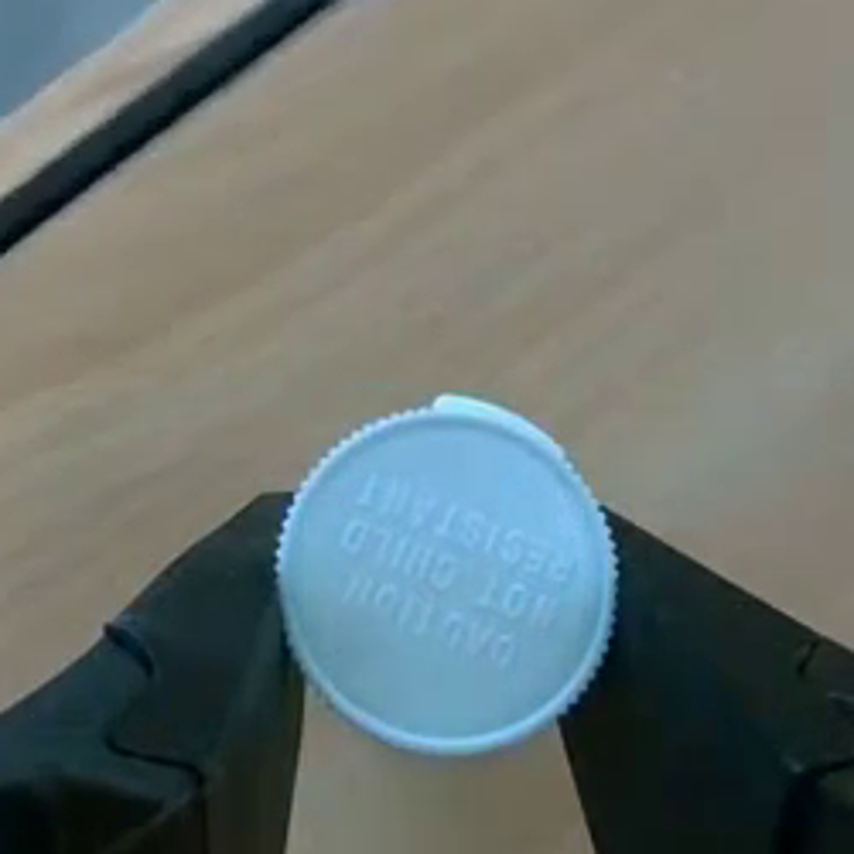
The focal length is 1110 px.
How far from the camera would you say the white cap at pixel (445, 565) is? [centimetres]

About 8 cm.

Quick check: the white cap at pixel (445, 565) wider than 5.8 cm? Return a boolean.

false

